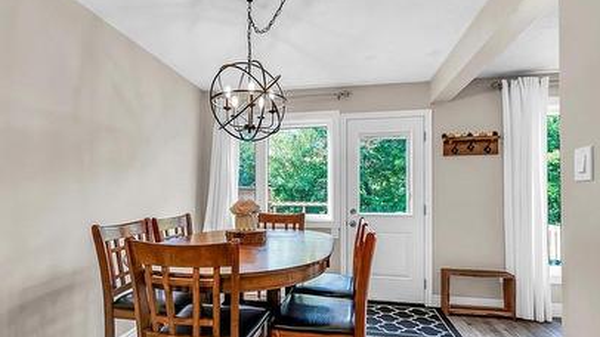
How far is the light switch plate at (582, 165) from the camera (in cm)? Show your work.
Edges: (583, 146), (583, 181)
Actual size ≈ 11.9 cm
Size in the image = 181 − 146 = 35 px
Focal length ≈ 340 px
Distance from the camera = focal length × actual size / size in the image = 340 × 11.9 / 35 = 115.6 cm
